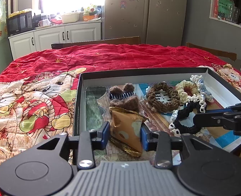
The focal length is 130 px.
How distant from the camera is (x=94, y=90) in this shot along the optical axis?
24.6 centimetres

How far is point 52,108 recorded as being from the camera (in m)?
0.214

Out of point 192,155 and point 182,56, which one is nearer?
point 192,155

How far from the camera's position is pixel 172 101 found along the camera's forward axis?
204mm

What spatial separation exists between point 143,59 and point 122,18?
0.980m

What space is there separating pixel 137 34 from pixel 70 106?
4.095 ft

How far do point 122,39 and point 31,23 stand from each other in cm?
145.0

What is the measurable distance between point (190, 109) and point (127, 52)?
32.1 centimetres

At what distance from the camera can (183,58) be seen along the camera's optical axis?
436 millimetres

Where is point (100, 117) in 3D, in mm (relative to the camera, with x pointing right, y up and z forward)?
(-30, -29, 196)

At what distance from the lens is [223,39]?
829 millimetres

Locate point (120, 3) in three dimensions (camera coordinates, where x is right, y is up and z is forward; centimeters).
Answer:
(-0.9, 88.4, 103.3)

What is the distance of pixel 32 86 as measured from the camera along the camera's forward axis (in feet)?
0.880

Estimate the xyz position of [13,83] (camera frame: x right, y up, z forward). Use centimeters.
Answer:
(-28.8, 3.4, 27.1)

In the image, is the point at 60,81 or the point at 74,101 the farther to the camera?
the point at 60,81

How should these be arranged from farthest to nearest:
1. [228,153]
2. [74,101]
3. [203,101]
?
[74,101] > [203,101] > [228,153]

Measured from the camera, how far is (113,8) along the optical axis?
1051mm

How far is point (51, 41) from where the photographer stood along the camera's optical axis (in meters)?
1.419

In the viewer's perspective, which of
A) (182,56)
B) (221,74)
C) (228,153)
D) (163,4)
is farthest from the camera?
(163,4)

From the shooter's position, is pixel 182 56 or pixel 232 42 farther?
pixel 232 42

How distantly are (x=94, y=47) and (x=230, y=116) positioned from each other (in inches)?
18.45

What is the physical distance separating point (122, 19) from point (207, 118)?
1.268 metres

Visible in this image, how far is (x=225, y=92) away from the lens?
0.795ft
